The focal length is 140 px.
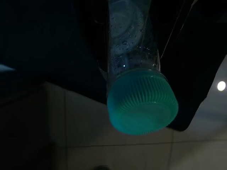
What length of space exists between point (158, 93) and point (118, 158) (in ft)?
2.936

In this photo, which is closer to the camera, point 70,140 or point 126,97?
point 126,97

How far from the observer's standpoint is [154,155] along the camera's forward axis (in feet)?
2.889

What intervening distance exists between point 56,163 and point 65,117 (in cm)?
27.2

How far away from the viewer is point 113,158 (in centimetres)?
84.7

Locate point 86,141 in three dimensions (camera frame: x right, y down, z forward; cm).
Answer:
(-16.1, 31.1, 81.4)

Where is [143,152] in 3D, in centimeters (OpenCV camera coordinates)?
(17.6, 39.3, 86.4)

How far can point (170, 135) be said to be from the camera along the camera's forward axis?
2.851 feet

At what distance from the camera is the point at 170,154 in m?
0.900

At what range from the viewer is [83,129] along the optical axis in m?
0.802

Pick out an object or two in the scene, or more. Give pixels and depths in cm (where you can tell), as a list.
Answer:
- clear bottle (132, 60)
- teal cap (142, 102): 6.3 cm

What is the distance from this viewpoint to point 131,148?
33.45 inches

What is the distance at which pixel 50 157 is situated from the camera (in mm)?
746

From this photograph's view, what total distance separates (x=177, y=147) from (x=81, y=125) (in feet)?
2.028

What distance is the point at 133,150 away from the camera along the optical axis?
2.799ft

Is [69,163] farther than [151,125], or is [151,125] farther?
[69,163]

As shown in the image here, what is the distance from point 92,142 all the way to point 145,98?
0.827 m
